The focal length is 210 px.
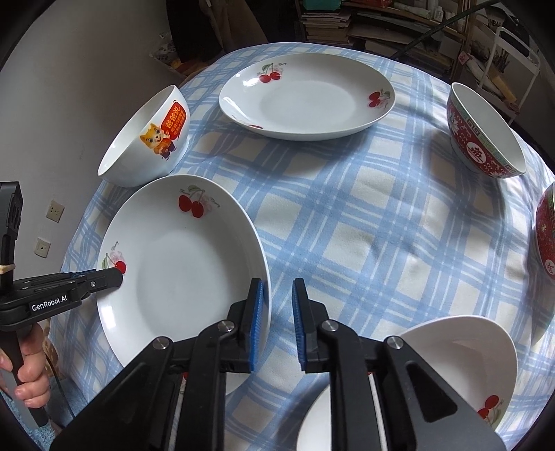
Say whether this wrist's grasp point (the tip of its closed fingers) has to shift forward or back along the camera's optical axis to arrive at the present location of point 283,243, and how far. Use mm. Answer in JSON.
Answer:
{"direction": "forward", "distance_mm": 24}

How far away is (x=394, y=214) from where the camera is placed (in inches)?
5.46

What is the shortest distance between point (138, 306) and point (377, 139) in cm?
27.4

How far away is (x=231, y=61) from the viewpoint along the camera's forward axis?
12.22 inches

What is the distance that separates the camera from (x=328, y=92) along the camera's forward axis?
0.207m

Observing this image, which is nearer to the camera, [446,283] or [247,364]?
[247,364]

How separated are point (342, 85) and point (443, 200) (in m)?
0.179

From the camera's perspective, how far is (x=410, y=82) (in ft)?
0.627

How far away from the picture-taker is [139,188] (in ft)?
0.710

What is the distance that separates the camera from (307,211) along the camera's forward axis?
0.155 meters

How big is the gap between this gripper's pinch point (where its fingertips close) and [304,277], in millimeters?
23

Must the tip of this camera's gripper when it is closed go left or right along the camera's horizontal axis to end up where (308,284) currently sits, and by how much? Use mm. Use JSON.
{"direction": "right", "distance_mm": 20}

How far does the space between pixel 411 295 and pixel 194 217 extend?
18.1 centimetres

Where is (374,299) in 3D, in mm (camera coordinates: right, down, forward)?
(66, 46, 128)

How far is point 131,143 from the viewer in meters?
0.145

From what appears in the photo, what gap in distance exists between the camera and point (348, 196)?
0.151m

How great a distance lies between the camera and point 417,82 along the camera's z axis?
18.9cm

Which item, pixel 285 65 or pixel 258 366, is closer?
pixel 258 366

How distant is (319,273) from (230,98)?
7.85 inches

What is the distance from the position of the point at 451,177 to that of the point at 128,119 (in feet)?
3.874

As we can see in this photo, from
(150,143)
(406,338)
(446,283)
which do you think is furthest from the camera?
(150,143)

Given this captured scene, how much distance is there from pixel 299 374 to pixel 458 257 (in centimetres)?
15.2

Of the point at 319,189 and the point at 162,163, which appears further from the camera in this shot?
the point at 162,163

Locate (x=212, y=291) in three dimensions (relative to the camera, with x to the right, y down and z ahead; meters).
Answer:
(-0.050, 0.047, 0.158)

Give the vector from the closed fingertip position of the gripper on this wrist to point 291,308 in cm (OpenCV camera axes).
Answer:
(0.9, 1.7, 1.0)

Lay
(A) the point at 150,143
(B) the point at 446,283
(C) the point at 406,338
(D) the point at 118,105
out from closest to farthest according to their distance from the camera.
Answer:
(C) the point at 406,338 < (B) the point at 446,283 < (A) the point at 150,143 < (D) the point at 118,105

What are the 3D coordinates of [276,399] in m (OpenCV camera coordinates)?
(0.000, 0.123, 0.121)
